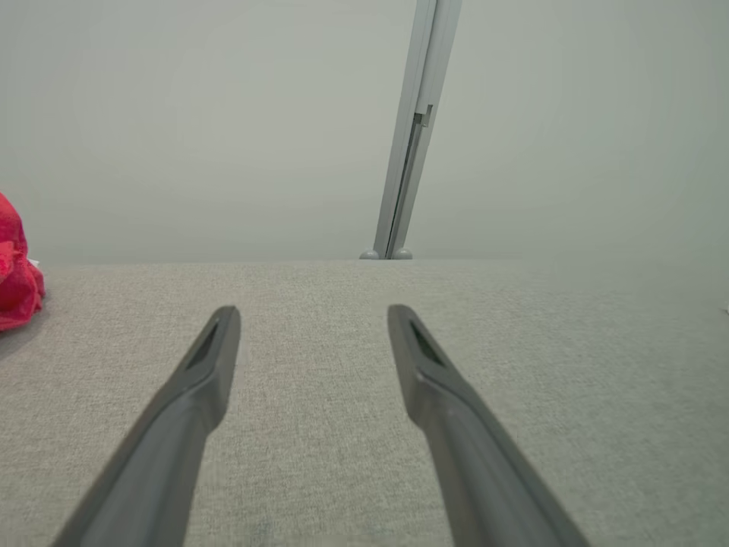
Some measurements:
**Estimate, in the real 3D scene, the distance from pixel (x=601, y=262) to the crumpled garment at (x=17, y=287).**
62 cm.

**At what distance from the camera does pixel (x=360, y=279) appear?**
37 cm.

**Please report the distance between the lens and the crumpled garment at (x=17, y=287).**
23 cm.

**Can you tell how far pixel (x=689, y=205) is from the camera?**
89 cm.

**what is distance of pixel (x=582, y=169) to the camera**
77 cm.

